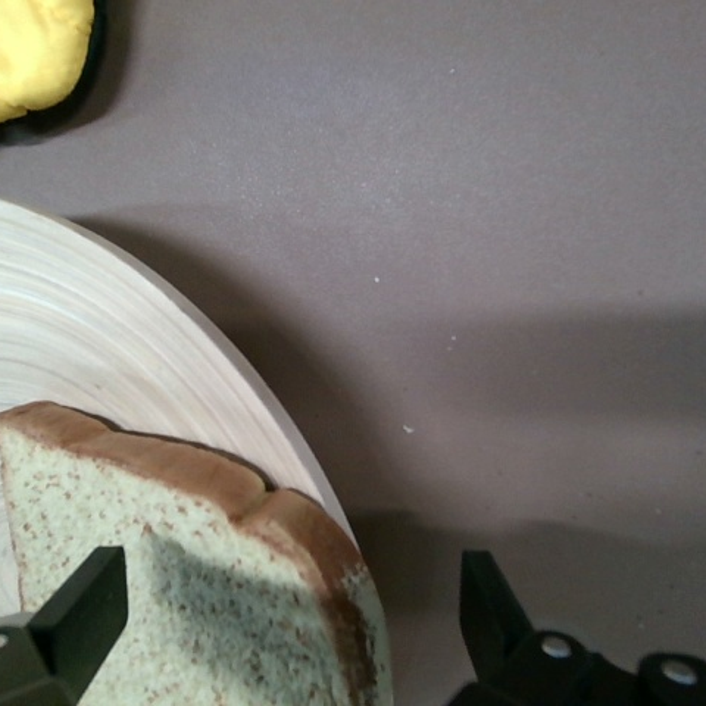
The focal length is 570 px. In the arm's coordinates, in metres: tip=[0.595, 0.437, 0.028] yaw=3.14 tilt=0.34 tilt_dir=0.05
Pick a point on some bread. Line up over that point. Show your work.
Bread: at (200, 572)
Going straight down, the gripper lands at: (298, 562)
Gap right in the picture ≈ -0.013 m
Gap up in the picture ≈ 0.011 m
Picture right, in the arm's axes = (cos(yaw), sin(yaw)) = (cos(3.14), sin(3.14)) = (-1.000, 0.002)
Picture up, in the arm's axes = (-sin(yaw), cos(yaw)) = (-0.002, -1.000)
Move = gap right · picture right + gap up · picture up = -0.013 · (-1.000, 0.002) + 0.011 · (-0.002, -1.000) = (0.013, -0.011) m
Goal = tip + move = (0.595, 0.437) + (0.013, -0.011) = (0.608, 0.426) m
Length of the move = √(0.013² + (-0.011)²) = 0.017 m
Lined up before the move (within 0.02 m)? 0.017 < 0.02, so yes
